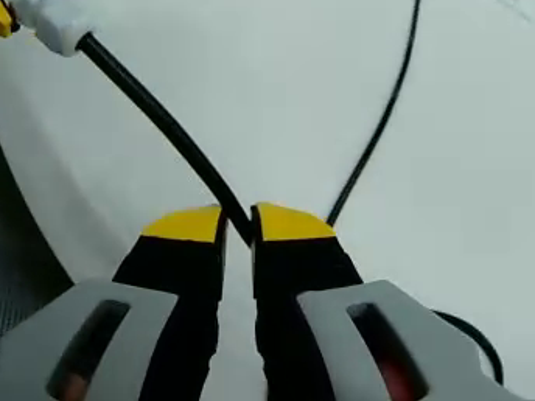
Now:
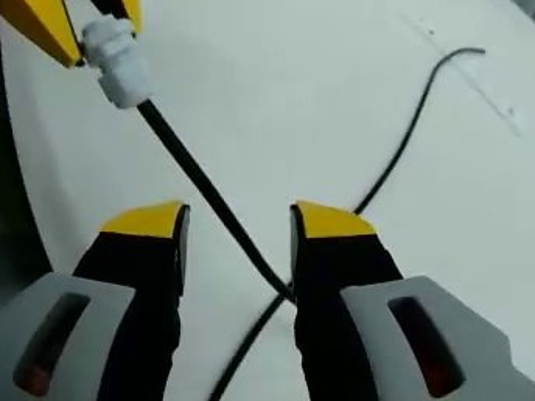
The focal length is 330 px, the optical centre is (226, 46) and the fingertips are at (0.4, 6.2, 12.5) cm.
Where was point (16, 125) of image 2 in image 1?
[6, 144]
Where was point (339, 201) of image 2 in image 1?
[351, 134]
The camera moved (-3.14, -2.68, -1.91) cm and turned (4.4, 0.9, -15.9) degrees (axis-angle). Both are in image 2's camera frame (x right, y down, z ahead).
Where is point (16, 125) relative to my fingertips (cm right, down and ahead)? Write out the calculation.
Same point in image 1: (6, 144)
Lens distortion: too large to triangulate
Depth ≈ 26.2 cm
Right of the camera ≈ -20.0 cm
Down from the camera ≈ 7.5 cm
Offset = (right, down, depth) − fingertips = (-20.0, 7.5, 26.2) − (0.4, 6.2, 12.5) = (-20.4, 1.3, 13.7) cm
Between the fingers? no
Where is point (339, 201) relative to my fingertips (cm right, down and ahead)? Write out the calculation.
Same point in image 1: (351, 134)
Lens distortion: too large to triangulate
Depth ≈ 26.5 cm
Right of the camera ≈ 10.4 cm
Down from the camera ≈ 14.2 cm
Offset = (right, down, depth) − fingertips = (10.4, 14.2, 26.5) − (0.4, 6.2, 12.5) = (10.0, 8.0, 14.0) cm
Between the fingers? no
